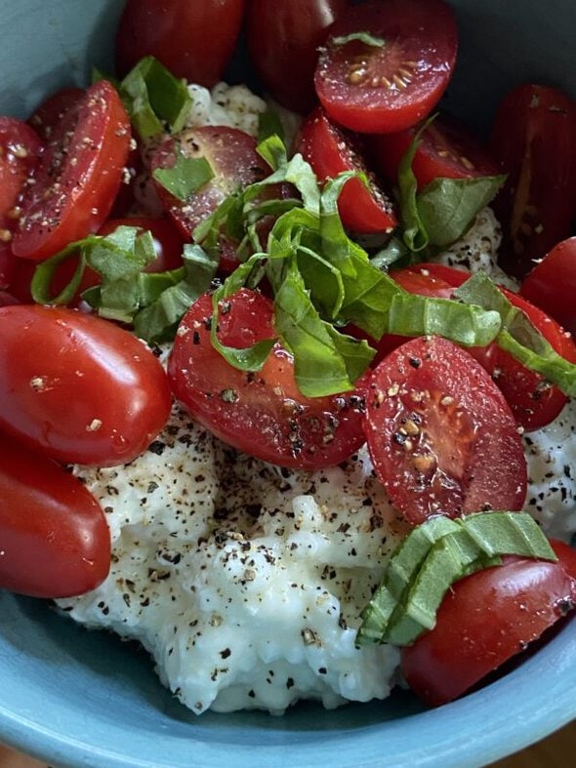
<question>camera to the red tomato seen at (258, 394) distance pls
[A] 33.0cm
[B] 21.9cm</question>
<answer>[B]</answer>
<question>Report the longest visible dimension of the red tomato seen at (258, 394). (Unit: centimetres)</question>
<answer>3.1cm</answer>
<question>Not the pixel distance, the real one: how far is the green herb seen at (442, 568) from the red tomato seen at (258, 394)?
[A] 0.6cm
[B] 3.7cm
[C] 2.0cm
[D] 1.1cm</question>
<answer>[B]</answer>
